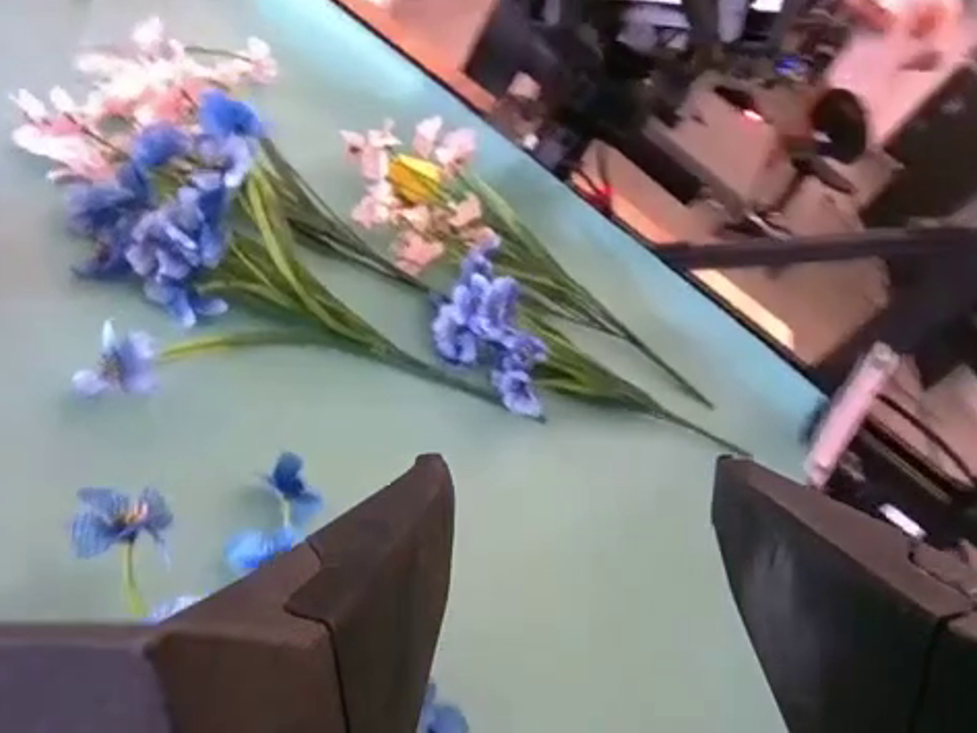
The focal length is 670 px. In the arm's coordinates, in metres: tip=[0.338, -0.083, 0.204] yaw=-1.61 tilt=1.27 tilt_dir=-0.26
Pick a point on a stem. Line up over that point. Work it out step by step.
Stem: pixel (135, 599)
Where the gripper would land: below the picture
Error right in the picture ~ -0.048 m
Error up in the picture ~ 0.060 m
Picture right, in the arm's axes = (cos(yaw), sin(yaw)) = (cos(-1.61), sin(-1.61)) = (-0.039, -0.999)
Picture up, in the arm's axes = (-sin(yaw), cos(yaw)) = (0.999, -0.039)
Move = error right * picture right + error up * picture up = -0.048 * (-0.039, -0.999) + 0.060 * (0.999, -0.039) = (0.062, 0.046) m
Goal = tip + move = (0.338, -0.083) + (0.062, 0.046) = (0.400, -0.037) m
Length of the move = sqrt(0.062**2 + 0.046**2) = 0.077 m
Lined up before the move (within 0.02 m)? 0.077 >= 0.02, so no
